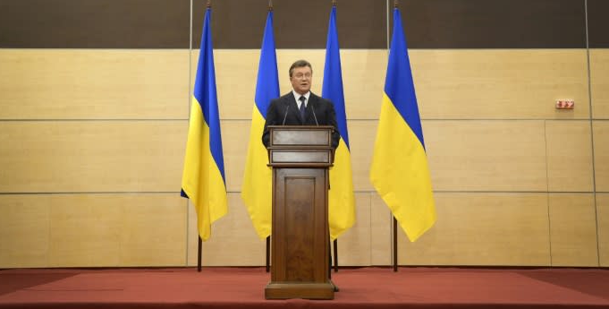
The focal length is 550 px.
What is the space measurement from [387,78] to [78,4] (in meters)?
3.10

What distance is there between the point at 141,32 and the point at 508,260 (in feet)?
13.5

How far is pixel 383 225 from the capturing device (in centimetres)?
520

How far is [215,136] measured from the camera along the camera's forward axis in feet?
15.7

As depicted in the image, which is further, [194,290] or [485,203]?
[485,203]

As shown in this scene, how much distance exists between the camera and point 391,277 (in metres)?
4.22

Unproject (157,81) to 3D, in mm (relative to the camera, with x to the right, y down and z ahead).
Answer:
(-1420, -710, 5325)

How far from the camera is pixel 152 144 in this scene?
17.2 ft

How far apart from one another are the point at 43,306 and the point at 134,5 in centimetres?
343

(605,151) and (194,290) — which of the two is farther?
(605,151)

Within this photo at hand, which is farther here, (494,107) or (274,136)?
(494,107)

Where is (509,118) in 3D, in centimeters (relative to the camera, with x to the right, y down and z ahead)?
(195, -34, 530)

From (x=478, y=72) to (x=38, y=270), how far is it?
456cm

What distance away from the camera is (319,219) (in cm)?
300

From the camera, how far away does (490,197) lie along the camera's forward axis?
523 cm

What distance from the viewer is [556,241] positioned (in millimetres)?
5184

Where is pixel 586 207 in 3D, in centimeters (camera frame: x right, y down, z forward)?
(265, 50, 523)

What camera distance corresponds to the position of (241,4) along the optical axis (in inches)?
213

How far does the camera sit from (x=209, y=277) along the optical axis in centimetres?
411

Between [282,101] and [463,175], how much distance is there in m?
2.38

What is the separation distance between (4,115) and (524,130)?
4.98 metres
